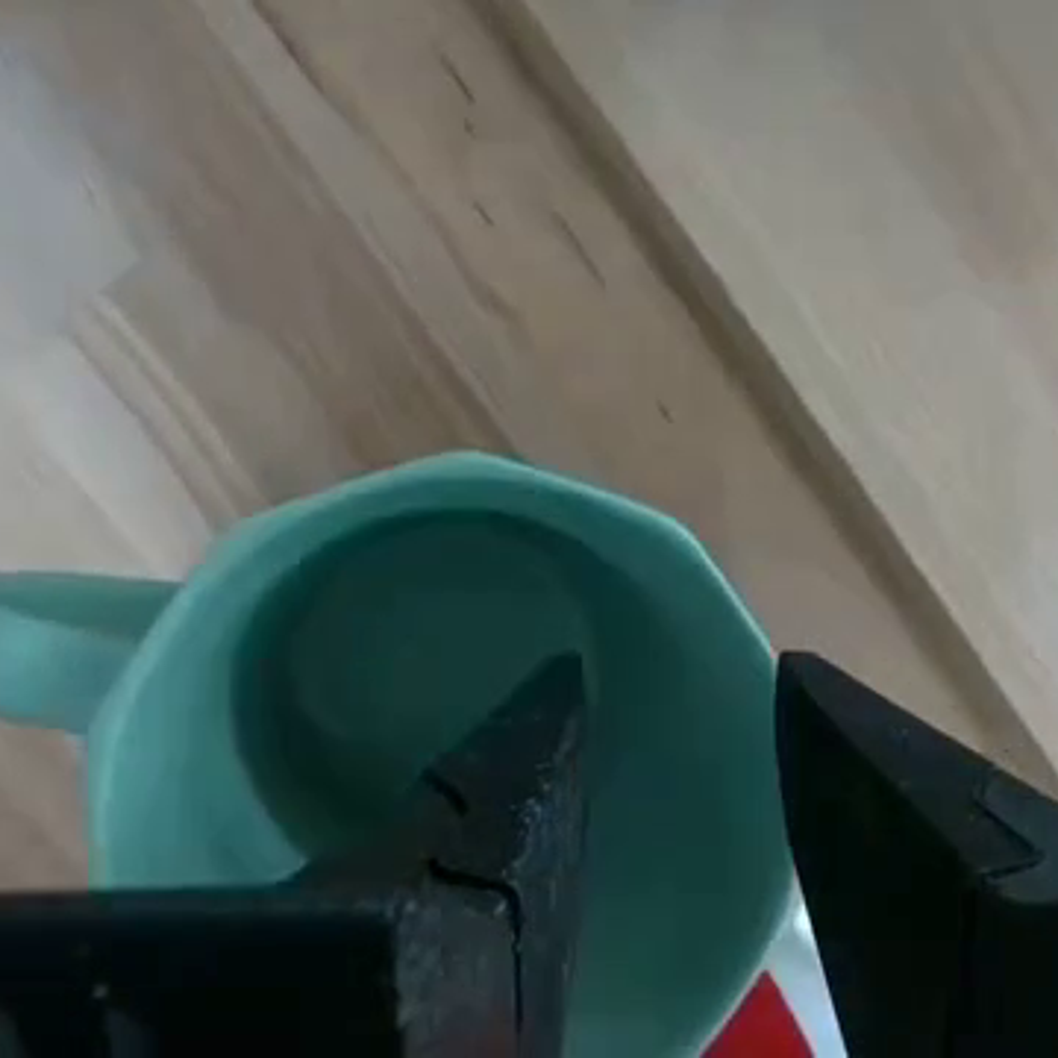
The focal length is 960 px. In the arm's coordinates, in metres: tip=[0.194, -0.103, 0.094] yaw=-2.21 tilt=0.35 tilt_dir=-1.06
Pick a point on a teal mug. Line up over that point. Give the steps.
Teal mug: pixel (377, 706)
Where the gripper would land: (643, 655)
Offset right in the picture ≈ -0.041 m
Offset up in the picture ≈ -0.014 m
Picture right, in the arm's axes = (cos(yaw), sin(yaw)) = (cos(-2.21), sin(-2.21)) = (-0.597, -0.803)
Picture up, in the arm's axes = (-sin(yaw), cos(yaw)) = (0.803, -0.597)
Move = offset right × picture right + offset up × picture up = -0.041 × (-0.597, -0.803) + (-0.014) × (0.803, -0.597) = (0.013, 0.041) m
Goal = tip + move = (0.194, -0.103) + (0.013, 0.041) = (0.207, -0.062) m
Length of the move = √(0.013² + 0.041²) = 0.043 m
Lined up already (within 0.02 m)? 0.043 ≥ 0.02, so no
